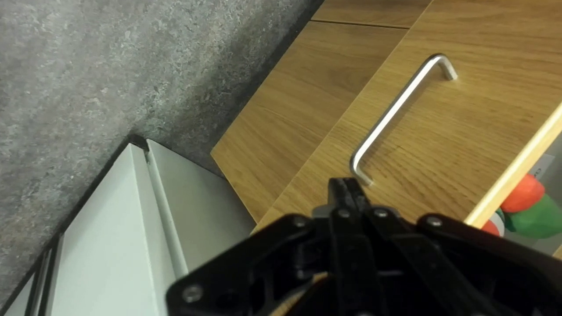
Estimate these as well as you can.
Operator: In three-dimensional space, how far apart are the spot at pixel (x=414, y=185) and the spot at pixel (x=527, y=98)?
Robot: The distance of the spot at pixel (x=414, y=185) from the spot at pixel (x=527, y=98) is about 84 millimeters.
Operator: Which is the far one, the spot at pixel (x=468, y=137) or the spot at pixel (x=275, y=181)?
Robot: Of the spot at pixel (x=468, y=137) and the spot at pixel (x=275, y=181), the camera is farther from the spot at pixel (x=275, y=181).
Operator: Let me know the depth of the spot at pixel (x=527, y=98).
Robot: In this image, the depth of the spot at pixel (x=527, y=98) is roughly 195 millimeters.
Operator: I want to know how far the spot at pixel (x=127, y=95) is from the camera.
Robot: In camera coordinates, the spot at pixel (x=127, y=95) has a depth of 829 millimeters.
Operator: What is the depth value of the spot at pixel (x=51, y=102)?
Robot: The spot at pixel (x=51, y=102) has a depth from the camera of 766 millimeters.
